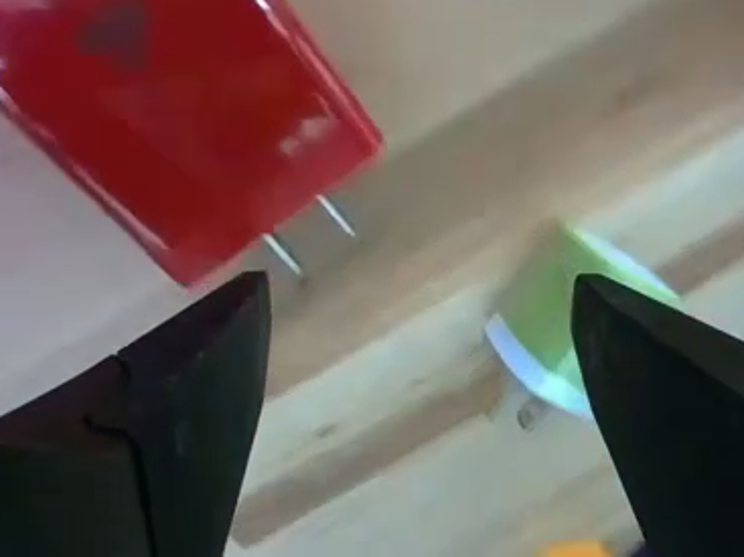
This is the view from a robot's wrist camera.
Along the gripper's pointing direction, how far is the fingertip plane from the small green round plug?
Answer:
3.9 centimeters
How far do I need to slide sideways to line up with the red plastic plug adapter?
Answer:
left by 4.1 centimeters
sideways + vertical offset from gripper axis to the small green round plug
Answer:
right by 3.2 centimeters and down by 2.3 centimeters
What's the vertical misalignment between the gripper heading and the red plastic plug adapter, seen in the wrist cam?
Answer:
up by 3.5 centimeters
